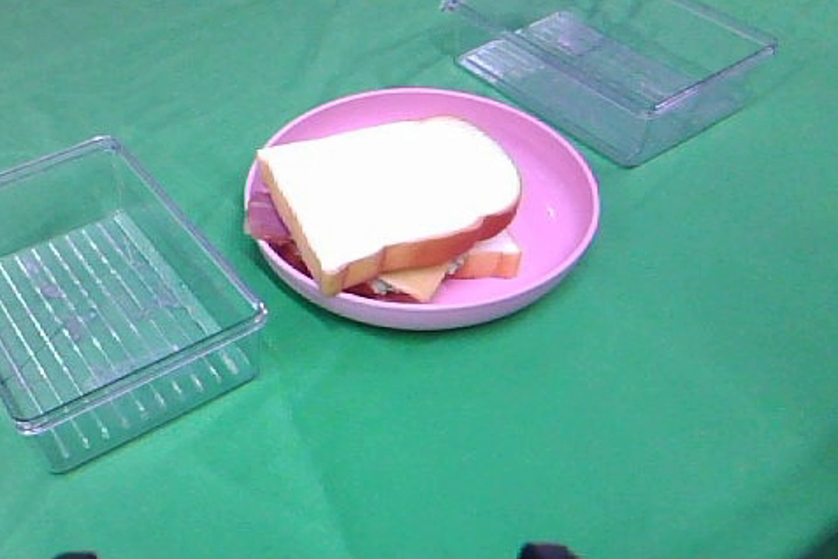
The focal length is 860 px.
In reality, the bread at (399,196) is 138mm wide.
